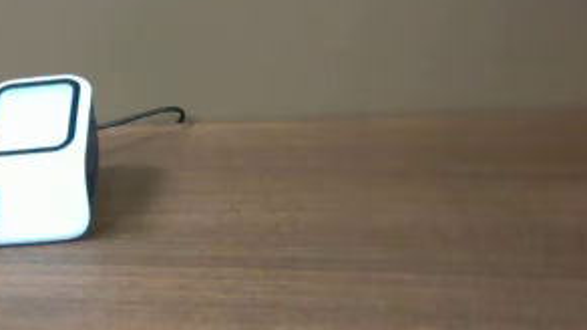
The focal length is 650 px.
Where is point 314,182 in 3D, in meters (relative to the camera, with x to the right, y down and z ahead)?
(0.014, 0.013, 0.525)

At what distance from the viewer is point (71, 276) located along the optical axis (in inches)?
16.49

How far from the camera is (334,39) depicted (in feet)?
1.954

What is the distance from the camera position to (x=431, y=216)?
18.80 inches

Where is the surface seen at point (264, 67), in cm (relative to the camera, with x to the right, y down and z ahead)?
(-2.9, -9.0, 60.8)

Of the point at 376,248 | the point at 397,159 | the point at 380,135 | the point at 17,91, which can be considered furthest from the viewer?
the point at 380,135

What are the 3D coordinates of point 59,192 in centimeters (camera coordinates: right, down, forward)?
(-16.3, 1.9, 43.6)

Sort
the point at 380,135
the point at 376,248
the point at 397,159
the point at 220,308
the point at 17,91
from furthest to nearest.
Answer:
the point at 380,135, the point at 397,159, the point at 17,91, the point at 376,248, the point at 220,308

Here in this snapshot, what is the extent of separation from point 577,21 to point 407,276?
305 millimetres

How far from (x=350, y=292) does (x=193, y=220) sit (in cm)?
13.5

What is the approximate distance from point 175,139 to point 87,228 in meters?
0.154

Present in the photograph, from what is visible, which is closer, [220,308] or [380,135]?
[220,308]

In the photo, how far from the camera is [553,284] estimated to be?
411mm

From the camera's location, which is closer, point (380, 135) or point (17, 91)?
point (17, 91)

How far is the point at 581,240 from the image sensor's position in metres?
0.449

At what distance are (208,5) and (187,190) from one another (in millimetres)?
175

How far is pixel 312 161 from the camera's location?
0.552 meters

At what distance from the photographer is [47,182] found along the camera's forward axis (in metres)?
0.432

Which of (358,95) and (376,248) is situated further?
(358,95)

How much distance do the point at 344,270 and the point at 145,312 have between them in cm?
12.7

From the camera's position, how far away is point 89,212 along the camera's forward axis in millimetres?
451

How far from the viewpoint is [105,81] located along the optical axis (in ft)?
2.012

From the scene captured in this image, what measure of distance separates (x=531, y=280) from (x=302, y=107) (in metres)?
0.278
